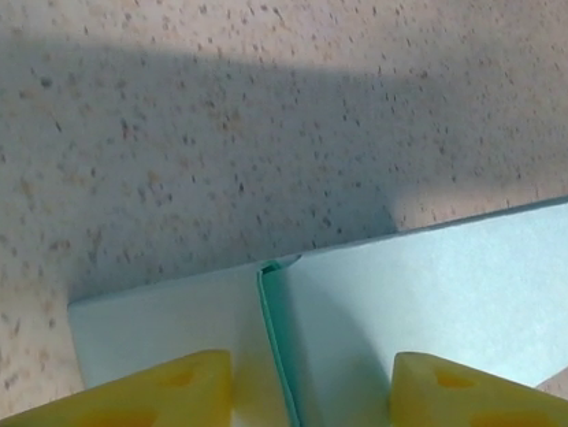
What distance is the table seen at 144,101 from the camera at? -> Approximately 19.0 cm.
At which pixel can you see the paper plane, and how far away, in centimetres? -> The camera can't see the paper plane from here.
